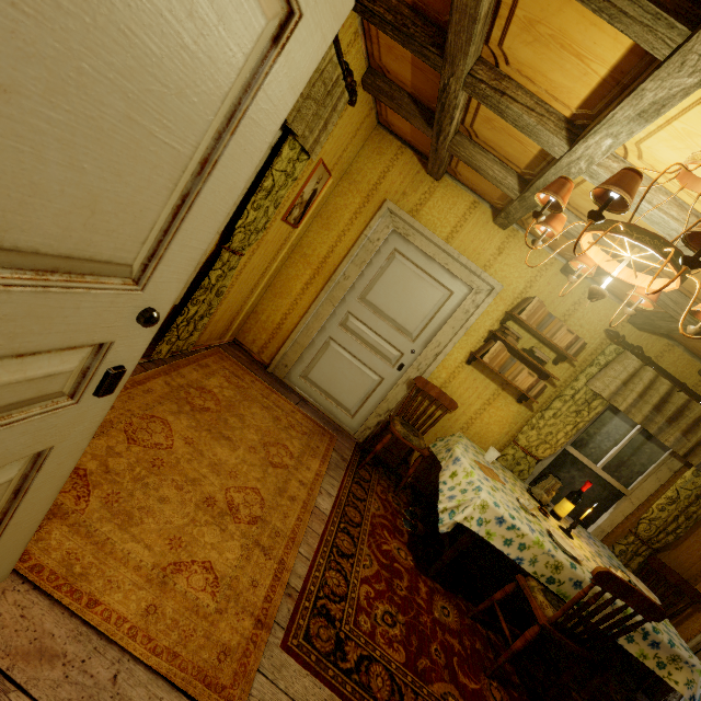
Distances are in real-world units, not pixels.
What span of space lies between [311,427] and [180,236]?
9.98 ft

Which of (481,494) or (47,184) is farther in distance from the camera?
(481,494)

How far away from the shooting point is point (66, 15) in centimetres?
41

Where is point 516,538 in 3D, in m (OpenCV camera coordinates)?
(1.22, 1.38, 2.57)

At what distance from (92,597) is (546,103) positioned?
314 cm

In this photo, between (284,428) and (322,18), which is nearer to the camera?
(322,18)

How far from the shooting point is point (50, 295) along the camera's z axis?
25.4 inches

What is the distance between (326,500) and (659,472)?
139 inches

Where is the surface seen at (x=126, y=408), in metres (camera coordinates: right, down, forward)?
(-1.47, 0.38, 2.29)

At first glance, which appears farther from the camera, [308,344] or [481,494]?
[308,344]

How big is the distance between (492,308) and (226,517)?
314 centimetres

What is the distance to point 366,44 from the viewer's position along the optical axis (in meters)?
2.55

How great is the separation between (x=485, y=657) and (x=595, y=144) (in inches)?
130

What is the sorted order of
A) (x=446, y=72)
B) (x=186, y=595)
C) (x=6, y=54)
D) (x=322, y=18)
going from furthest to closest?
1. (x=446, y=72)
2. (x=186, y=595)
3. (x=322, y=18)
4. (x=6, y=54)

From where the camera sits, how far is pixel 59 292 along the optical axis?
0.66 metres

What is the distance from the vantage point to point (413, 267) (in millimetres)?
3859

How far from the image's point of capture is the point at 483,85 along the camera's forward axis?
76.0 inches

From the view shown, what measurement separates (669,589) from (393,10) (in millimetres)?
5597

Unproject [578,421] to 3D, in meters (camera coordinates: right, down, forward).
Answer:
(2.33, 0.72, 3.57)

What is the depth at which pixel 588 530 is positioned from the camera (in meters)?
3.92

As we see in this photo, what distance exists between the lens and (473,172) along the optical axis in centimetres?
322

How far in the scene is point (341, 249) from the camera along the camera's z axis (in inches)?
153

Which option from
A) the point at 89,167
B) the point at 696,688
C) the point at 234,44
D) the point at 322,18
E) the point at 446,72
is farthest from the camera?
the point at 696,688
